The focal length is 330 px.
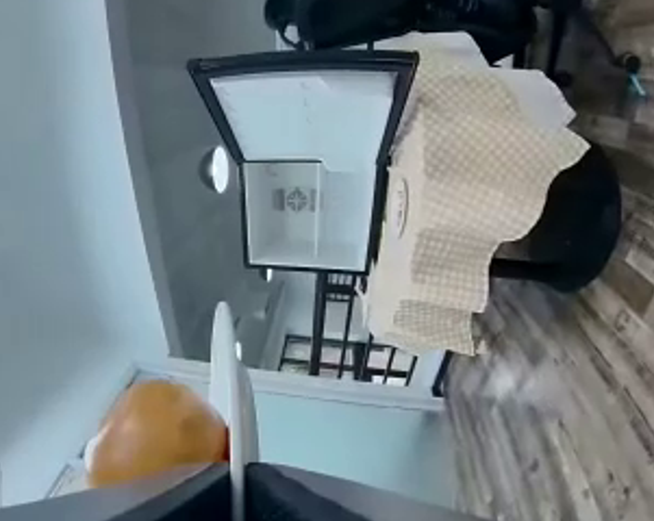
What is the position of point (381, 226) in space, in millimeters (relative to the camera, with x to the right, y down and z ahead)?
(188, -116, 1167)

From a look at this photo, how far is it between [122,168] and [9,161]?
1113 millimetres

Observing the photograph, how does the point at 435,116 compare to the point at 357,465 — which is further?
the point at 357,465

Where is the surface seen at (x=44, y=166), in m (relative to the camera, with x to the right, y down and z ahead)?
(-1.975, -0.773, 1.806)

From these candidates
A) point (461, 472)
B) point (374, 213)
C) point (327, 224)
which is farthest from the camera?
point (461, 472)

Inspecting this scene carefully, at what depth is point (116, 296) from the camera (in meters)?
2.256

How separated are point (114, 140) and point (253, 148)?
1.392m

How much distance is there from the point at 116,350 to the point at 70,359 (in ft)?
1.419

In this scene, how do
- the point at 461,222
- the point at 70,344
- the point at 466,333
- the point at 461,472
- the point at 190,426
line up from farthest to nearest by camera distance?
the point at 70,344 → the point at 461,472 → the point at 466,333 → the point at 461,222 → the point at 190,426

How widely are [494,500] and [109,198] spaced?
9.400 feet

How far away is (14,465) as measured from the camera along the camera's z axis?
4.098ft

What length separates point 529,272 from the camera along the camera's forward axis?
1.306 meters

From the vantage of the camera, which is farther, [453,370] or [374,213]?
[453,370]

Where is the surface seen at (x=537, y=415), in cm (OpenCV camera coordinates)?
(94.0, 62.3, 127.7)

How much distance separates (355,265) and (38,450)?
2.321m

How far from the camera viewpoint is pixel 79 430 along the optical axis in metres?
1.598

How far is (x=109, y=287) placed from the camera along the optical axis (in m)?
2.221

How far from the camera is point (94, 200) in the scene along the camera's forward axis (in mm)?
1914

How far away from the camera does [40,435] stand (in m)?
1.494

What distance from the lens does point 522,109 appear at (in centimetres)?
75.0

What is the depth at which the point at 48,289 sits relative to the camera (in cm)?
224.6

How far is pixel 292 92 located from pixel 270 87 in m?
0.049

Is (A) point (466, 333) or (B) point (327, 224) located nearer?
(A) point (466, 333)
